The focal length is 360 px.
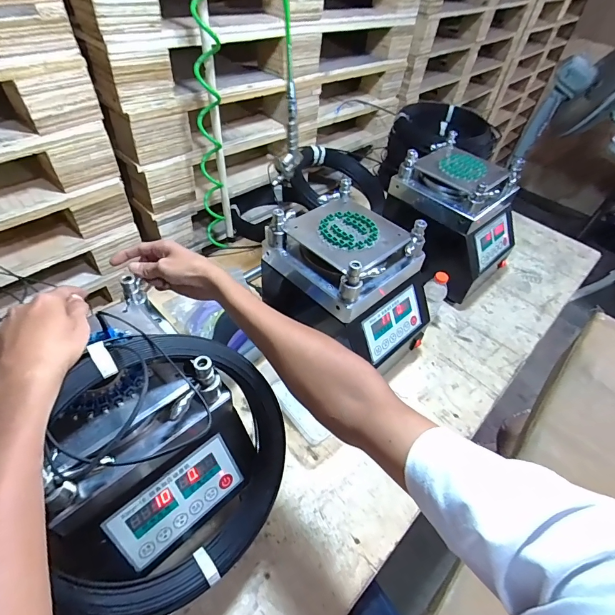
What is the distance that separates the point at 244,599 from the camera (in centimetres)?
50.4

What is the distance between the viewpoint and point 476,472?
0.886 ft

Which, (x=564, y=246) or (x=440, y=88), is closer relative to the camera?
(x=564, y=246)

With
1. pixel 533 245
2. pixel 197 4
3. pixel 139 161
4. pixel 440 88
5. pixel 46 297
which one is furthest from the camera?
pixel 440 88

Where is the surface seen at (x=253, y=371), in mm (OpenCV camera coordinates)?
(-67, 80, 453)

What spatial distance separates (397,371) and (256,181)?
0.648m

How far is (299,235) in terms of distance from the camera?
0.626 metres

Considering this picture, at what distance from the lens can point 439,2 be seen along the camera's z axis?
1136 mm

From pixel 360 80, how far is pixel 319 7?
0.366 m

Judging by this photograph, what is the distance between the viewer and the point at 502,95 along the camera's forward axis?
1.943 meters

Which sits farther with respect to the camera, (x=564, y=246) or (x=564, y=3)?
(x=564, y=3)

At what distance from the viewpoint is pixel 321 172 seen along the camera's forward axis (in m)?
1.422

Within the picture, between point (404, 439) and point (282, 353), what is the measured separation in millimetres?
159

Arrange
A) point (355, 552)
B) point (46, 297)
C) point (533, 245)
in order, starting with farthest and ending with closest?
point (533, 245) → point (355, 552) → point (46, 297)

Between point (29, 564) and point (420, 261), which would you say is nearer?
point (29, 564)

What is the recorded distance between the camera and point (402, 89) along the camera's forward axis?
134.6 cm

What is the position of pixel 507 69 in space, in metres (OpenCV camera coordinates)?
(0.985, -1.169, 1.792)

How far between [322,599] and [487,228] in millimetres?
779

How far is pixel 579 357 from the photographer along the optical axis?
1.031 m

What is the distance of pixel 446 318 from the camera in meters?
0.892

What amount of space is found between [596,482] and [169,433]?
0.933 metres

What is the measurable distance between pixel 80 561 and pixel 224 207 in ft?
2.578

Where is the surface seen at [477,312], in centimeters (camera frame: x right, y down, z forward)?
(43.0, 1.3, 92.1)
